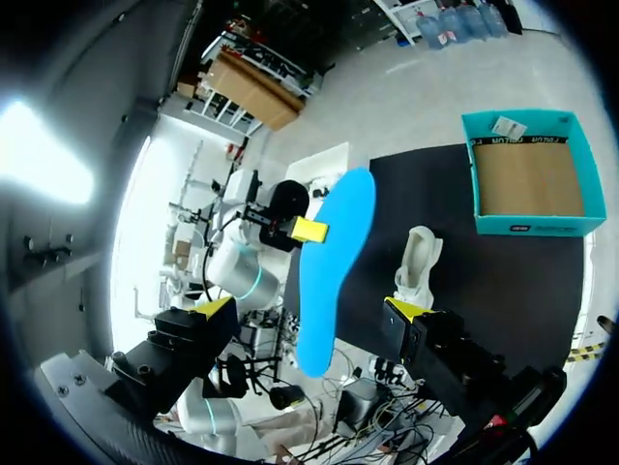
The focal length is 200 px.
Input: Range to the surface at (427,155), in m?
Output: Approximately 0.591 metres
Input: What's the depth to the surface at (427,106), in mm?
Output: Approximately 1384 millimetres
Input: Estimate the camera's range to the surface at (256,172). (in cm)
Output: Approximately 179.6 centimetres
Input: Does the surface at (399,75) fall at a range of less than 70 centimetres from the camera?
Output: No
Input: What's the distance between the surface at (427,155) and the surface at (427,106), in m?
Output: Approximately 1.328 metres
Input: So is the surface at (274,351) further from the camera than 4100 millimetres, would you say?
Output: No
